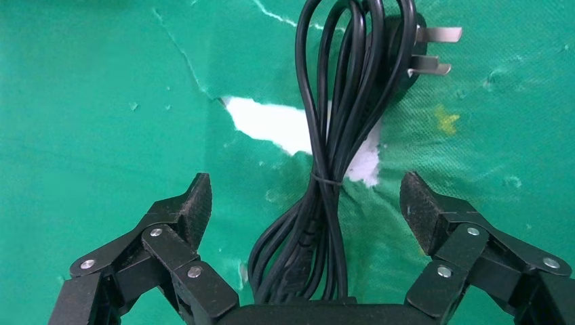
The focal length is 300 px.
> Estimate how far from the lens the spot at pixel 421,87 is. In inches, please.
6.8 inches
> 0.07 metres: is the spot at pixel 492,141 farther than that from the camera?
Yes
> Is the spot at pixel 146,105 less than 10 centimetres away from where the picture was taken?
No
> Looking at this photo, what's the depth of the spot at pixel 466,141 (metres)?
0.169 metres
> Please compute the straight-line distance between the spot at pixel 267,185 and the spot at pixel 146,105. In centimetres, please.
11.7 centimetres
